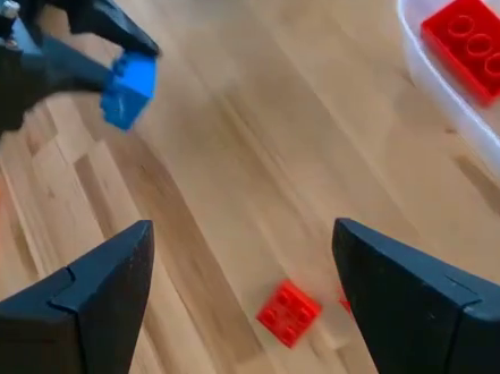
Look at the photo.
If I drag the red block near (491,60) straight toward the blue block near (128,92), which way does it move in the image, left or right? Left.
In the unaltered camera image, is the red block near (491,60) to the left or right of the gripper? Right.
Suppose you stand behind the camera facing the same way. Which shoulder, right or left, is the blue block near (128,92) farther from? Right.
